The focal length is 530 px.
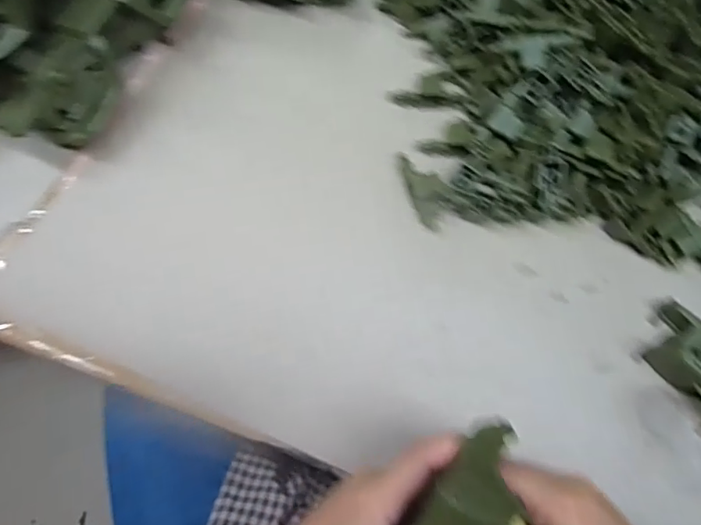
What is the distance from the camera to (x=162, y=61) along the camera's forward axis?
474 millimetres

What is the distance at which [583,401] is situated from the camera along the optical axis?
0.38 m

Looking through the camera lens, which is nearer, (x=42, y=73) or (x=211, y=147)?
(x=42, y=73)

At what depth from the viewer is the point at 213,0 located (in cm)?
49.4

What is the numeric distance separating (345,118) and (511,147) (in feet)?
0.49

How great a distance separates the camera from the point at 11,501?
108.5cm

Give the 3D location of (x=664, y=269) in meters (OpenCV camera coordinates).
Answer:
(0.247, 0.004, 0.398)

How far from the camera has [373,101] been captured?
462mm

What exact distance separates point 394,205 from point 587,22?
0.22 m

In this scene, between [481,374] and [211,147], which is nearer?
[481,374]

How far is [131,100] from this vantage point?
460 mm

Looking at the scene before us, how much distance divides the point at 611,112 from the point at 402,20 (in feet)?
0.69

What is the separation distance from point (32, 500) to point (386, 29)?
1085 millimetres

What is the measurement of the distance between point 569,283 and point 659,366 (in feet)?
0.28

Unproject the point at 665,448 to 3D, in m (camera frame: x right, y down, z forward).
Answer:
(0.223, 0.130, 0.370)

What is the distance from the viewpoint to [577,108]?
39.8cm

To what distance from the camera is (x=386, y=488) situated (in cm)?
29.7

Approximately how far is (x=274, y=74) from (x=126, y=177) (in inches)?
6.21

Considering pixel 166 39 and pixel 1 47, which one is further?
pixel 166 39

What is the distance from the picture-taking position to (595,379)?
38.6 centimetres

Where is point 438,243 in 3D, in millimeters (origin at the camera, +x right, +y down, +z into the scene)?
(70, -16, 408)
